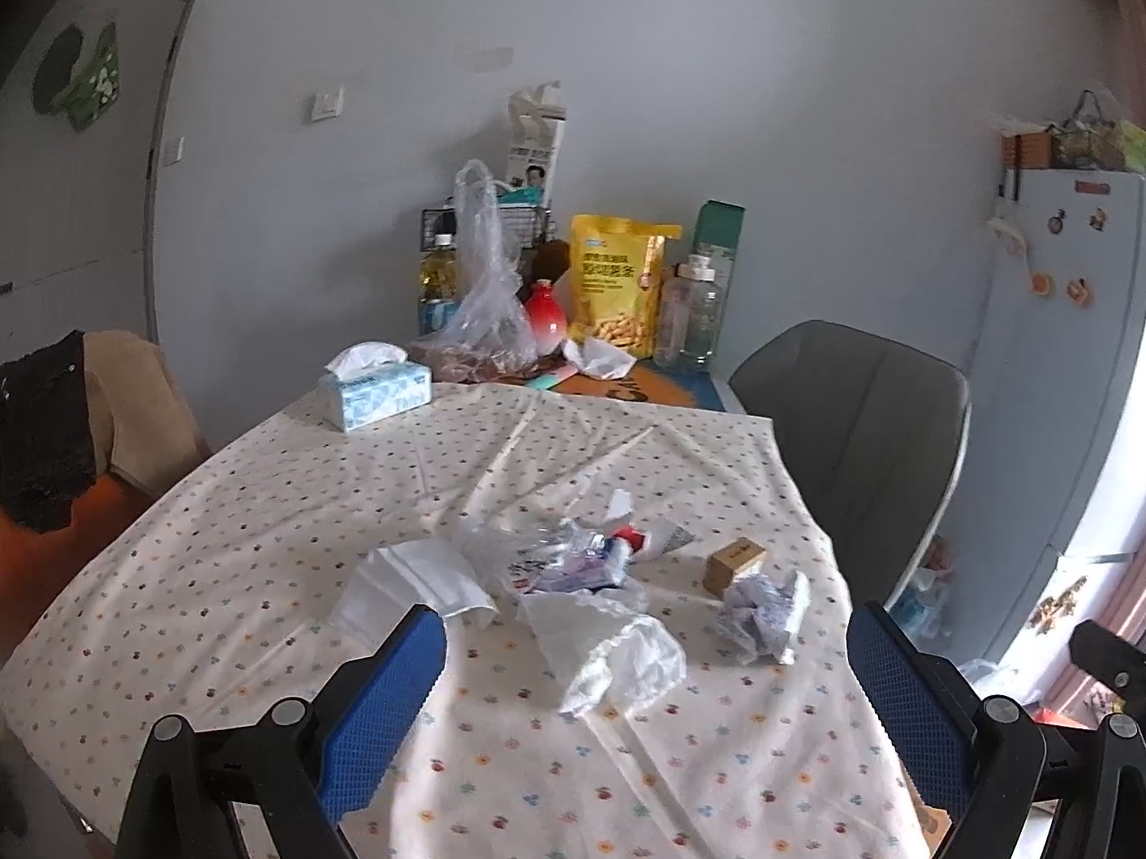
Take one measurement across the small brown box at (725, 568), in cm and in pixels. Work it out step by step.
Physical span: about 5.4 cm
Edge pixels: (703, 588), (754, 543)
Apparent span = sqrt((754 - 703)^2 + (588 - 543)^2) = 68 px
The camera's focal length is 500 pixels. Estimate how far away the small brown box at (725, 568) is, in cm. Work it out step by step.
Depth = focal length * physical span / apparent span = 500 * 5.4 / 68 = 39.7 cm
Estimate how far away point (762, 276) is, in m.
1.083
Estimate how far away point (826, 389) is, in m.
0.876
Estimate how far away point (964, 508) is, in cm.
113.8
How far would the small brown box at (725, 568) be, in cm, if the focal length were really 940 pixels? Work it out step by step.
Depth = focal length * physical span / apparent span = 940 * 5.4 / 68 = 74.6 cm
